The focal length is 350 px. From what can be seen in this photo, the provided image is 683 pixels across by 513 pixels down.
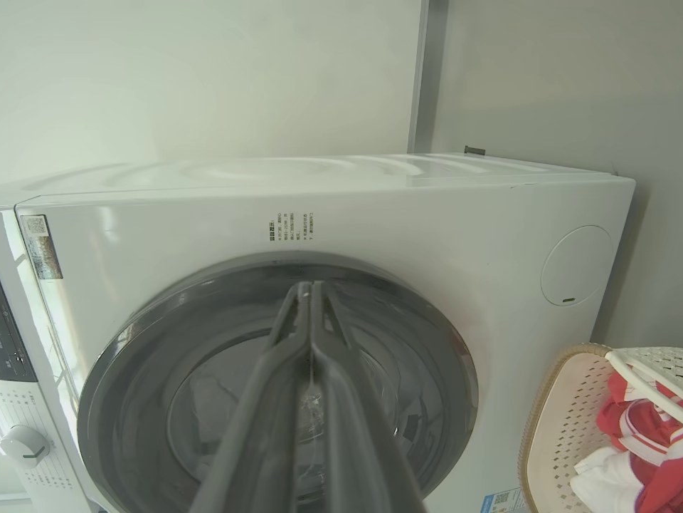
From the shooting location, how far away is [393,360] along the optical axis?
1.474 feet

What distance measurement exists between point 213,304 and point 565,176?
0.47 meters

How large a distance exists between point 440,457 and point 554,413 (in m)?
0.16

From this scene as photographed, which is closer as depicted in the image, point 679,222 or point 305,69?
point 679,222

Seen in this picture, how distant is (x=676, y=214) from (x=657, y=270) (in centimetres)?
7.2

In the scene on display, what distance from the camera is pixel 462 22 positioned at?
35.15 inches

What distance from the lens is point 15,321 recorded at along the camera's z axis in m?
0.39

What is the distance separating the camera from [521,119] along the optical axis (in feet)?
2.29

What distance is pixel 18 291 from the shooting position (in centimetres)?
37.7

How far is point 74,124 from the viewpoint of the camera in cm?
83.5

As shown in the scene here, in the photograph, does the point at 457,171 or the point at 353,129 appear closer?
the point at 457,171

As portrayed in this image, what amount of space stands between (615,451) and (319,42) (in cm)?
97.5

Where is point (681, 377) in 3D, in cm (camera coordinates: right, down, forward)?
(32.9, 11.7, 33.1)

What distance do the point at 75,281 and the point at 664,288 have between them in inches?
27.43

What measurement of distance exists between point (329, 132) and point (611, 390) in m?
0.81

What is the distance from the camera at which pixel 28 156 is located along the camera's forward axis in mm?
833

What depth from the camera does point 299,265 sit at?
37.5 centimetres

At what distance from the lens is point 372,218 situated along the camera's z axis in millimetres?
404

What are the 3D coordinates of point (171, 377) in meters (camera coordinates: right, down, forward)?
(-0.206, 0.146, 0.408)

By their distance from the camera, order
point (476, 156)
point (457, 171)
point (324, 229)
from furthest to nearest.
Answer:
point (476, 156) → point (457, 171) → point (324, 229)

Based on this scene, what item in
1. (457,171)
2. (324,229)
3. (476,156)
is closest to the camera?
(324,229)

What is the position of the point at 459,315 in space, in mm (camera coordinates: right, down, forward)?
(153, 78, 459)
